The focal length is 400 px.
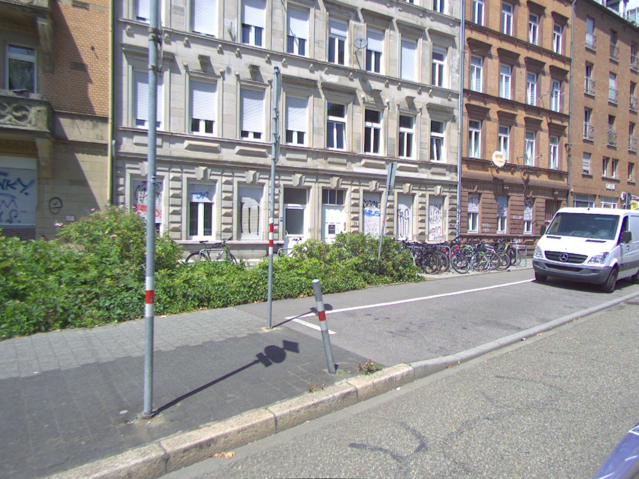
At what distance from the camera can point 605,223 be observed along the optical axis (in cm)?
1205

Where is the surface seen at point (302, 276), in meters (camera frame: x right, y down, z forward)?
(-0.42, 0.84, 9.59)

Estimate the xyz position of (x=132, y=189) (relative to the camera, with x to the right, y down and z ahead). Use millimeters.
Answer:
(-6486, -1674, 13807)

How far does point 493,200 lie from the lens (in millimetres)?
21027

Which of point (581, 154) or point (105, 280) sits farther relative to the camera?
point (581, 154)

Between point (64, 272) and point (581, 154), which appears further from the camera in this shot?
point (581, 154)

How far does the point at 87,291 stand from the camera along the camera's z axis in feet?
19.9

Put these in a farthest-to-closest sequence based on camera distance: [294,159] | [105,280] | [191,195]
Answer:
[294,159]
[191,195]
[105,280]

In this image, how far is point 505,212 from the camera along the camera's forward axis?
2144cm

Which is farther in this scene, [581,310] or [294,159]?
[294,159]

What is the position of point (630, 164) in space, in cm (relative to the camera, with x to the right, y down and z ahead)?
(2161, -501, 2725)

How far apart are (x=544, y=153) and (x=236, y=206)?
707 inches

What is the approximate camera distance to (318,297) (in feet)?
26.6

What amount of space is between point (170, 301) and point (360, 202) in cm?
1187

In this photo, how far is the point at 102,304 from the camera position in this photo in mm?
6001

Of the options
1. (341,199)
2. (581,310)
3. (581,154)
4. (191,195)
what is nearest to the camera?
(581,310)

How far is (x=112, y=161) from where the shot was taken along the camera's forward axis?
13.3 meters

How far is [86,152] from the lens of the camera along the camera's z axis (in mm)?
12950

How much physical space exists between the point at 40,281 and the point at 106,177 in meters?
7.78

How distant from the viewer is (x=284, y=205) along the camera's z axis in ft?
53.1

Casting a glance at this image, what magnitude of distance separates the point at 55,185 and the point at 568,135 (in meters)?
26.1

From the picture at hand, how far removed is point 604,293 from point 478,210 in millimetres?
10842

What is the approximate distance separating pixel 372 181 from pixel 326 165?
2300mm
